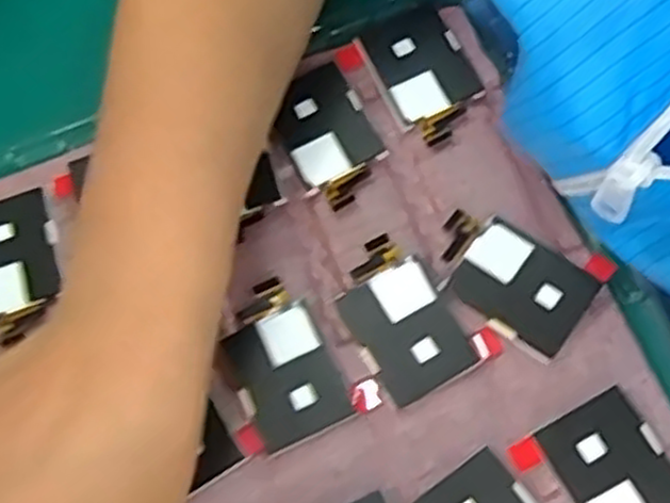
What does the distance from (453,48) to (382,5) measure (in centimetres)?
4.0

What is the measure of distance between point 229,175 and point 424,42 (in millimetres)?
108

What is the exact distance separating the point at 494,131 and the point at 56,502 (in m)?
0.202

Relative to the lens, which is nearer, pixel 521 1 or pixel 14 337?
pixel 521 1

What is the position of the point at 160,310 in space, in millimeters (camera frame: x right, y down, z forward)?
(-51, 17, 236)

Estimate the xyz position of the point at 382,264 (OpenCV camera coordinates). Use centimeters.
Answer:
(1.8, 0.5, 29.5)

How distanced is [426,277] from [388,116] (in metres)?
0.071

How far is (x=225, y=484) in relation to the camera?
28.0 centimetres

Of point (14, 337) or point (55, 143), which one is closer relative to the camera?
point (14, 337)

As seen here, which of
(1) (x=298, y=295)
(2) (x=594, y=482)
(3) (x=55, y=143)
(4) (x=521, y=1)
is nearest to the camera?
(4) (x=521, y=1)

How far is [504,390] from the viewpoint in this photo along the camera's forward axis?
0.279 m

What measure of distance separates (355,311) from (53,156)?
14.7 centimetres

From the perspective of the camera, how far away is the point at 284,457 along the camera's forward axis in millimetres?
281

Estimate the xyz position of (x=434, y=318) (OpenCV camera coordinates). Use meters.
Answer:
(0.036, 0.024, 0.285)

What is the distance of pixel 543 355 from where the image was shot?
27.4 centimetres

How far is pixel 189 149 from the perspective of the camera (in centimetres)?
25.4

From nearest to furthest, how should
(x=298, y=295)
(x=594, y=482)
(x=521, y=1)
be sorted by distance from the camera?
(x=521, y=1)
(x=594, y=482)
(x=298, y=295)

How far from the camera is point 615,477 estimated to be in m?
0.257

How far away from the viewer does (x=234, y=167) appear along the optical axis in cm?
26.9

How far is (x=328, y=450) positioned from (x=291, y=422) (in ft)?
0.054

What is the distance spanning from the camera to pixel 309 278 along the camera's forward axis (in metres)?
0.305

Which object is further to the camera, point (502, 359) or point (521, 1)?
point (502, 359)

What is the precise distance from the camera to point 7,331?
12.02 inches
